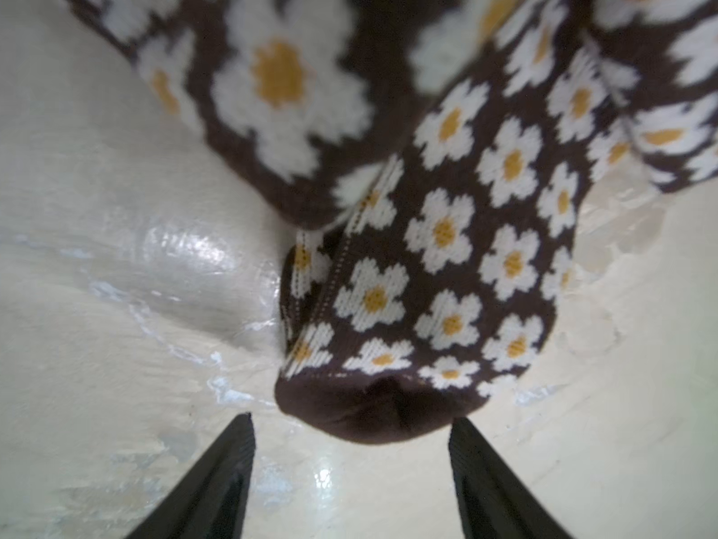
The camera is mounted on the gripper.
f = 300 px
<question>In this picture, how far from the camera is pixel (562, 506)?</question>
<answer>20.8 cm.</answer>
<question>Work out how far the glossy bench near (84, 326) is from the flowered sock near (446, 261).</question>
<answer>Roughly 11.3 cm.</answer>
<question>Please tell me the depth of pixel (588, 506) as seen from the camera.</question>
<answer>It's roughly 21.5 cm from the lens.</answer>
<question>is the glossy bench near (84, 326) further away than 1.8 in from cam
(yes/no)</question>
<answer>yes</answer>
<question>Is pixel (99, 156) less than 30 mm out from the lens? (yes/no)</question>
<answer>no</answer>
